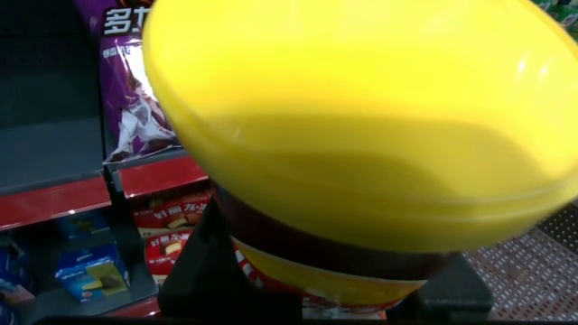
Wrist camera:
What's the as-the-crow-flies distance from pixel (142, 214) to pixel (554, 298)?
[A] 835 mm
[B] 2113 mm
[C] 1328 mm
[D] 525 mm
[A]
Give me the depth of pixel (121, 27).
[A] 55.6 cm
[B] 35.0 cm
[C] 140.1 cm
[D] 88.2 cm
[B]
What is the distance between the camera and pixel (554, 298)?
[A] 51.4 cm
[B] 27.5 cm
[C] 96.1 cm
[A]
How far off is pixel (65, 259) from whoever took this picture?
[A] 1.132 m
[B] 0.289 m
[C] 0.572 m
[C]
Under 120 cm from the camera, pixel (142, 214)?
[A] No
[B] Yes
[B]
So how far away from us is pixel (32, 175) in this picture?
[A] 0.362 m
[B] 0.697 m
[A]
